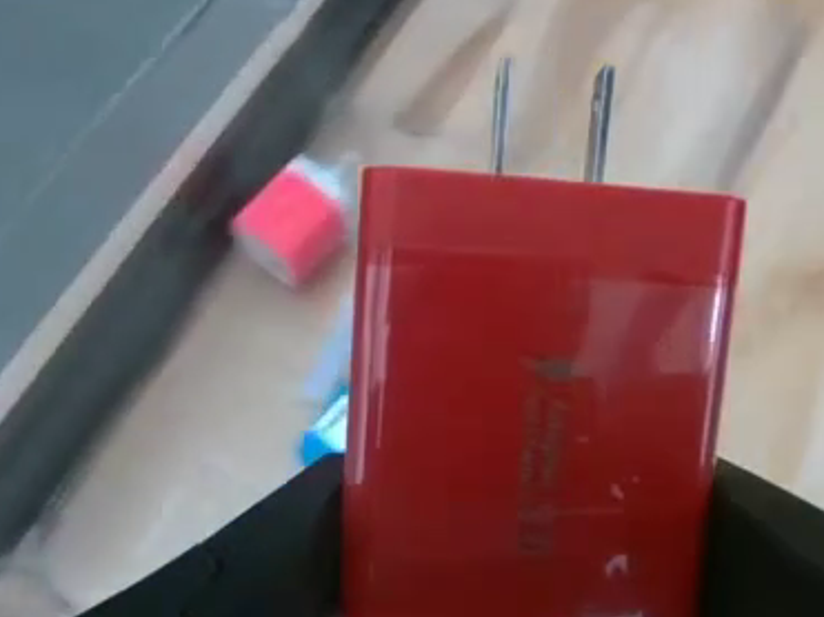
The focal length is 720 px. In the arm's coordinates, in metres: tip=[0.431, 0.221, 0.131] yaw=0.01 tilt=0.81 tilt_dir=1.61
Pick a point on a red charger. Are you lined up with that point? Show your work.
Red charger: at (540, 396)
Going straight down, the gripper lands at: (517, 483)
Error right in the image ≈ 0.001 m
Error up in the image ≈ 0.002 m
Image right, in the arm's axes = (cos(yaw), sin(yaw)) = (cos(0.01), sin(0.01)) = (1.000, 0.010)
Image up, in the arm's axes = (-sin(yaw), cos(yaw)) = (-0.010, 1.000)
Move = error right × image right + error up × image up = 0.001 × (1.000, 0.010) + 0.002 × (-0.010, 1.000) = (0.001, 0.002) m
New position = tip + move = (0.431, 0.221) + (0.001, 0.002) = (0.432, 0.223) m
Length of the move = √(0.001² + 0.002²) = 0.002 m
Lined up (within 0.02 m)? 0.002 < 0.02, so yes
